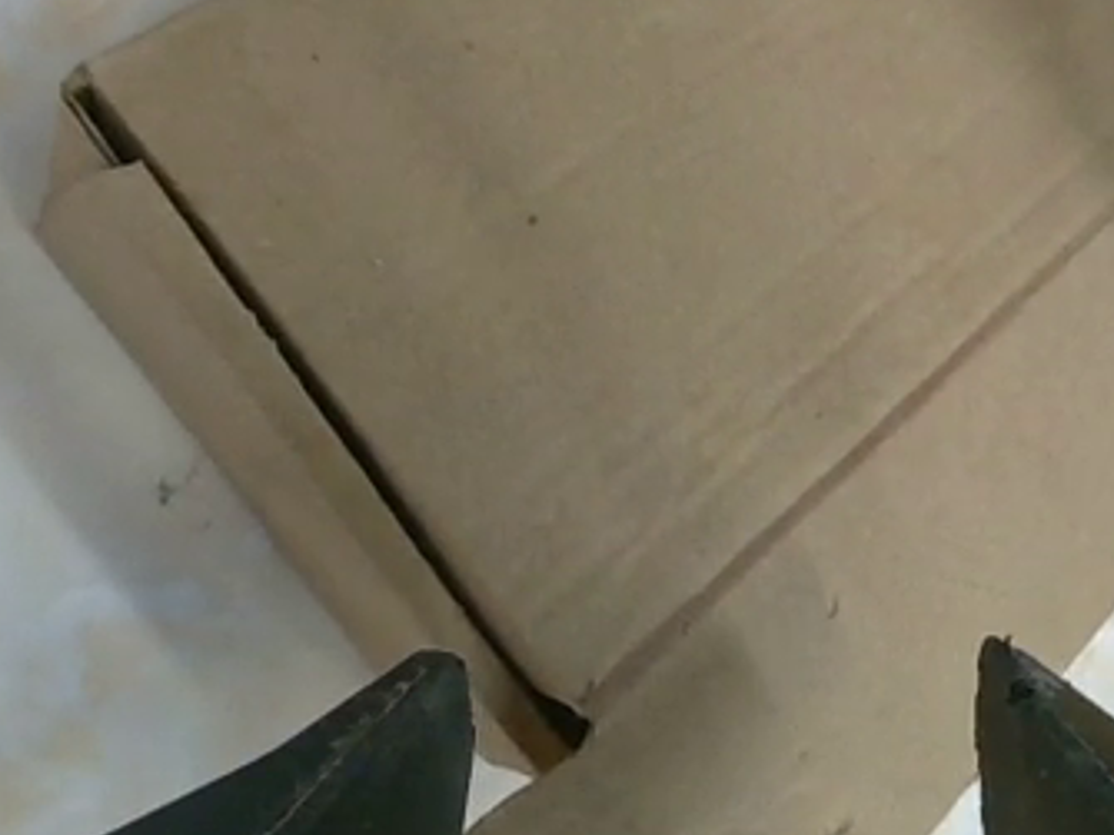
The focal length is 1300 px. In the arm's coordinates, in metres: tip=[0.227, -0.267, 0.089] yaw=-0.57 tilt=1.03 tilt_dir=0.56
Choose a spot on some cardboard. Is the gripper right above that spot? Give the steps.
Cardboard: pixel (746, 221)
Going straight down, the gripper lands at: (641, 668)
Gap right in the image ≈ 0.017 m
Gap up in the image ≈ 0.058 m
Image right, in the arm's axes = (cos(yaw), sin(yaw)) = (cos(-0.57), sin(-0.57)) = (0.842, -0.540)
Image up, in the arm's axes = (-sin(yaw), cos(yaw)) = (0.540, 0.842)
Move = gap right × image right + gap up × image up = 0.017 × (0.842, -0.540) + 0.058 × (0.540, 0.842) = (0.046, 0.040) m
Goal = tip + move = (0.227, -0.267) + (0.046, 0.040) = (0.273, -0.227) m
Distance to move = √(0.046² + 0.040²) = 0.061 m
Lined up (within 0.02 m)? 0.061 ≥ 0.02, so no
